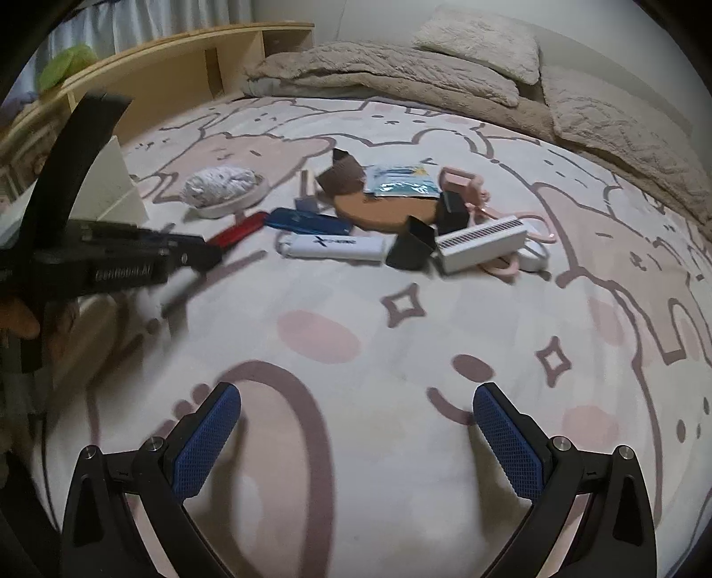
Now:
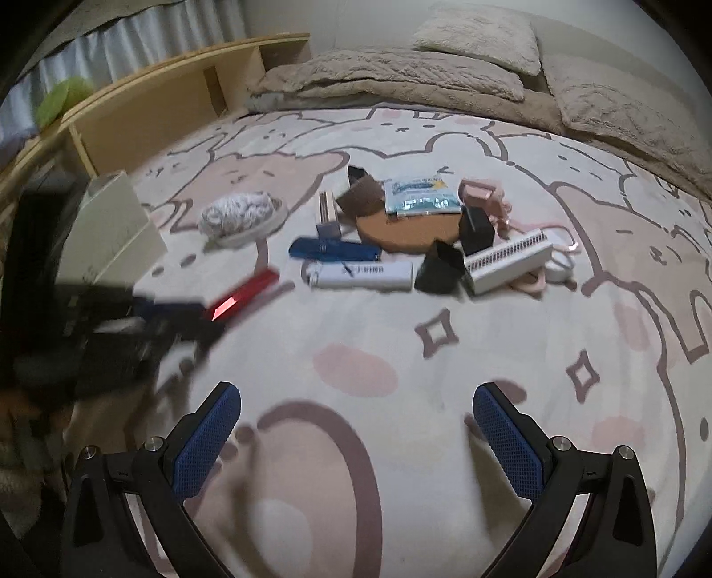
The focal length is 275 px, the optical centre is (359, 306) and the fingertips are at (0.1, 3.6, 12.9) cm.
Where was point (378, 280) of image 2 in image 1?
[350, 252]
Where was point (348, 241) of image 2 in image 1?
[324, 214]
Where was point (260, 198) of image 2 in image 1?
[244, 172]
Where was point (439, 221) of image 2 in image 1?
[416, 203]
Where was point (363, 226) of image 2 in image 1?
[340, 204]
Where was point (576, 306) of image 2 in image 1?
[549, 295]
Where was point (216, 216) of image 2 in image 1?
[198, 185]
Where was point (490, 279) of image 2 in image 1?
[460, 258]
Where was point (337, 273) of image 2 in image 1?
[310, 243]
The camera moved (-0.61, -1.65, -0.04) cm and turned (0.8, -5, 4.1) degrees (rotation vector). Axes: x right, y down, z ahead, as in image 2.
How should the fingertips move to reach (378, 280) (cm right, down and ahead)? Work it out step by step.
Same point in image 1: (350, 252)
Lens distortion: small
Without the rotation = (350, 252) rotated by (-0.8, 5, -4.1) degrees = (370, 256)
Parallax in y = 256 − 280 = -24 px
Pixels from centre = 256 − 306 = -50 px
Depth = (focal length × move down − pixels from centre × move ahead) / parallax = (275 × (-1.65) − (-50) × (-0.04)) / (-24) = (-453.75 − 2) / (-24) = -455.75 / (-24) = 19.0 cm
Right of the camera = (x − centre x) × depth / focal length = (378 − 359) × 19.0 / 275 = 1.3 cm
Down from the camera = (y − centre y) × depth / focal length = (280 − 306) × 19.0 / 275 = -1.8 cm
From the fingertips = (right, down, depth) − fingertips = (1.3, -1.8, 19.0) − (0.1, 3.6, 12.9) = (1.2, -5.4, 6.1) cm
Is that point where the fingertips would close? no
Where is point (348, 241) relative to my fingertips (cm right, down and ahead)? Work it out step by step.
Same point in image 1: (324, 214)
Lens distortion: too large to triangulate
Depth ≈ 21.9 cm
Right of the camera = (x − centre x) × depth / focal length = (348 − 359) × 21.9 / 275 = -0.9 cm
Down from the camera = (y − centre y) × depth / focal length = (241 − 306) × 21.9 / 275 = -5.2 cm
From the fingertips = (right, down, depth) − fingertips = (-0.9, -5.2, 21.9) − (0.1, 3.6, 12.9) = (-1.0, -8.8, 9.0) cm
Is that point where the fingertips would close? no
